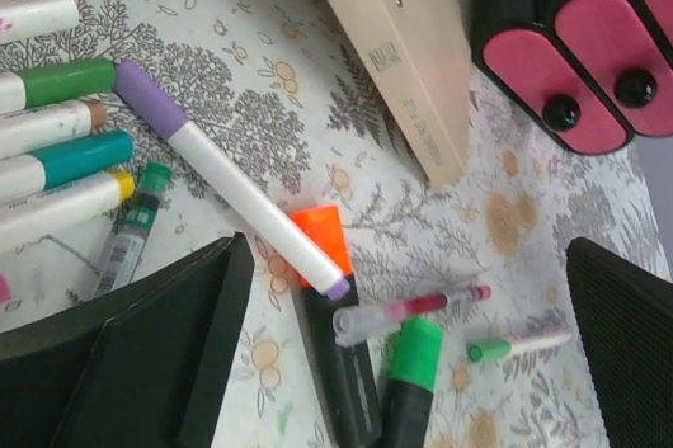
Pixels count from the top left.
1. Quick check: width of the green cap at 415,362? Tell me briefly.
Just about 2.3 cm.
